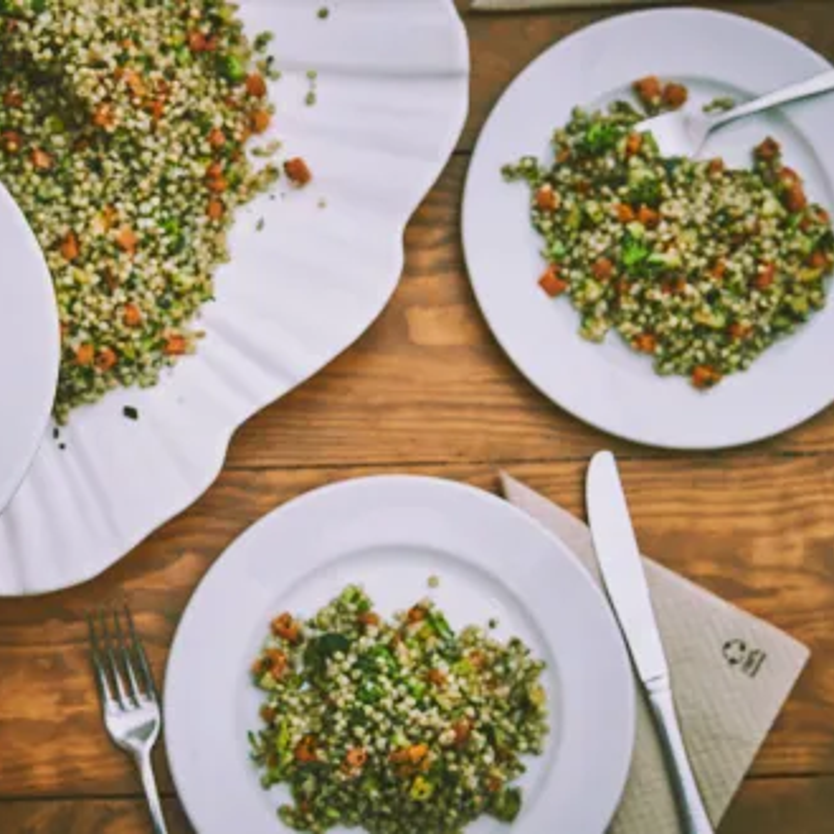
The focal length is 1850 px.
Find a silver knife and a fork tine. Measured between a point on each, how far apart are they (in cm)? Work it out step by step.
Silver knife: at (640, 624), depth ~ 82.5 cm
Fork tine: at (112, 660), depth ~ 82.8 cm
Gap in the image plane ~ 23.6 cm
Depth gap = 82.8 - 82.5 = 0.3 cm
Distance = sqrt(gap in the image plane**2 + depth gap**2) = sqrt(23.6**2 + 0.3**2) = 23.6 cm
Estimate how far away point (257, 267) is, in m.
0.831
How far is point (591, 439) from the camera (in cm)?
84.7
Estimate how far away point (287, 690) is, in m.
0.818
